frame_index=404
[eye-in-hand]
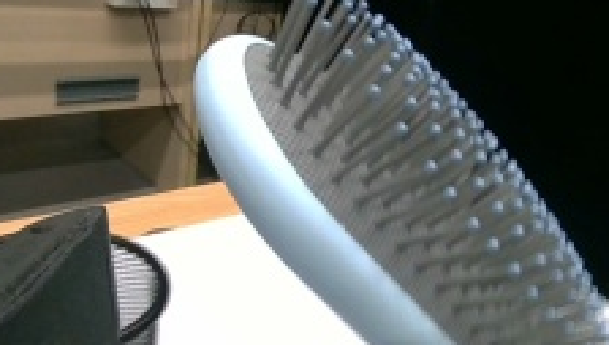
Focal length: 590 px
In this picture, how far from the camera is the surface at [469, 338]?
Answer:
around 11 cm
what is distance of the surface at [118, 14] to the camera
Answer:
around 143 cm
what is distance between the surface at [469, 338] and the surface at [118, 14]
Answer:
around 146 cm
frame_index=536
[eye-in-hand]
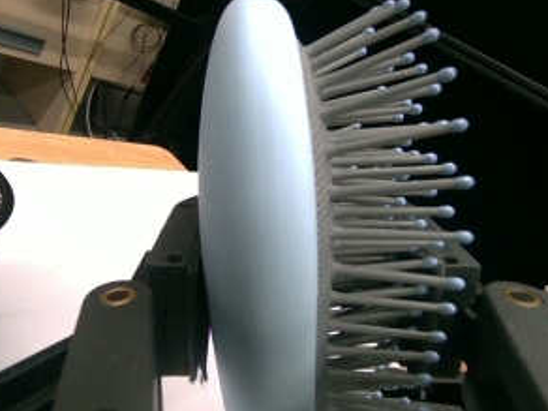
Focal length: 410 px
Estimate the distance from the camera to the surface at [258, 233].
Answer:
around 6 cm
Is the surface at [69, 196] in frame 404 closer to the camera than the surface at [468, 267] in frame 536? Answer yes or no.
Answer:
no
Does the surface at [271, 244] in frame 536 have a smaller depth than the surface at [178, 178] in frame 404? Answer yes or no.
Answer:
yes
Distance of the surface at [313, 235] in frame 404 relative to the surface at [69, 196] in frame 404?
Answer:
around 176 cm
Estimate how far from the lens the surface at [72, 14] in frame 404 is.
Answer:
around 137 cm
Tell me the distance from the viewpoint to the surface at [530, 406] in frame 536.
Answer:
around 6 cm
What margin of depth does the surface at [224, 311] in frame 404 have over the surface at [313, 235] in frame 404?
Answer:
around 29 cm
